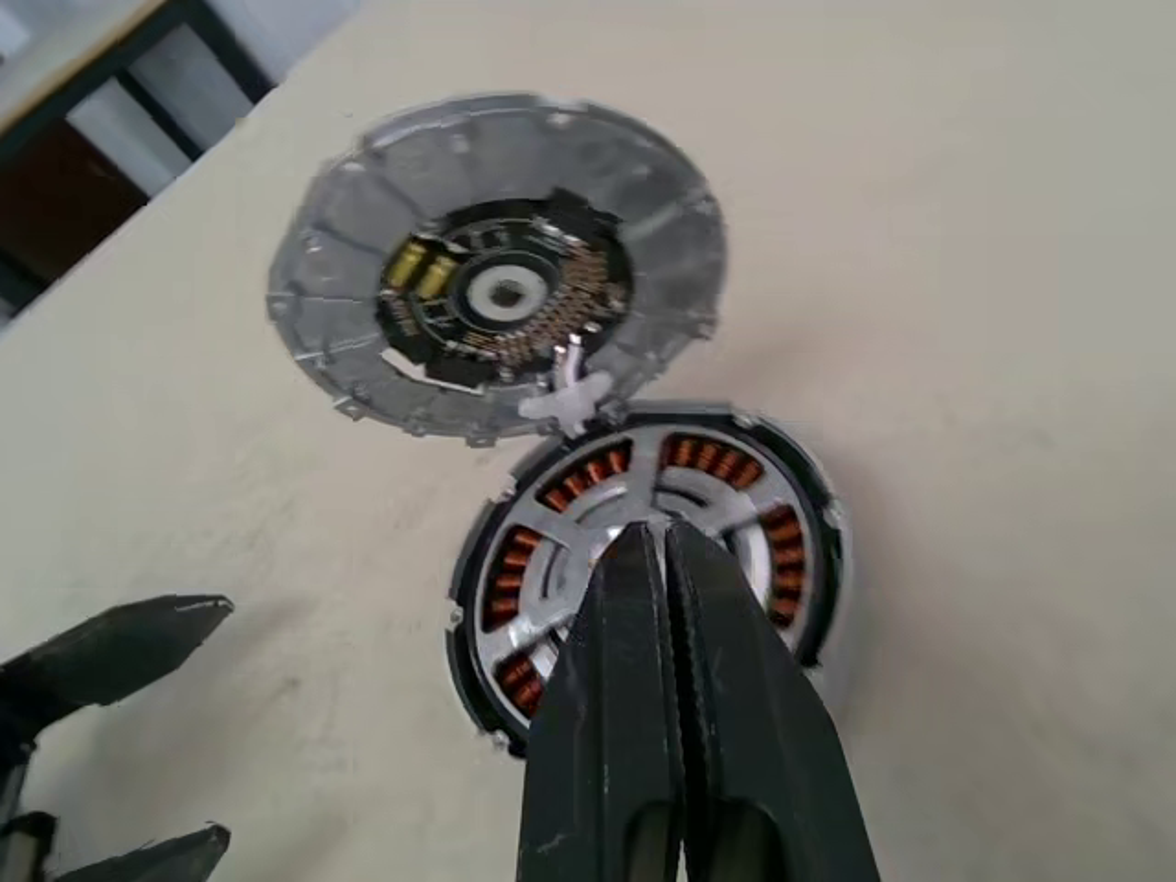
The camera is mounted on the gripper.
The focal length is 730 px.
Q1. What would you say the width of the lid is? Tell me briefly.
A1. I'd put it at 8.7 cm.

